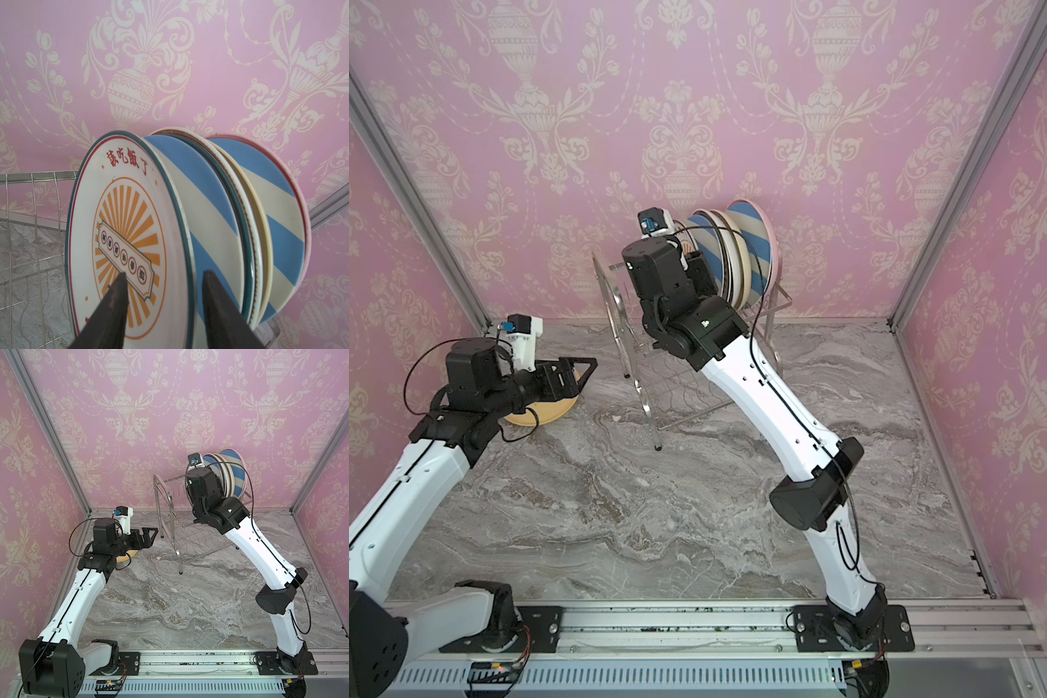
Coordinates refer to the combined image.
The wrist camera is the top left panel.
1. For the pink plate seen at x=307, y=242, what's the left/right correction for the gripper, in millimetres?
About 125 millimetres to the right.
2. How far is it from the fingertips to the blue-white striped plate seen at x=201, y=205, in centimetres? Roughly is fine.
6 centimetres away.
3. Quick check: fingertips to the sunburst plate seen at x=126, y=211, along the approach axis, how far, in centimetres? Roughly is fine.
Around 8 centimetres to go.
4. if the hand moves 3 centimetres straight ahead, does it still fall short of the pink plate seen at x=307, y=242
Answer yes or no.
yes
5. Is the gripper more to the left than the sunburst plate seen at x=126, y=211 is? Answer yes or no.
no
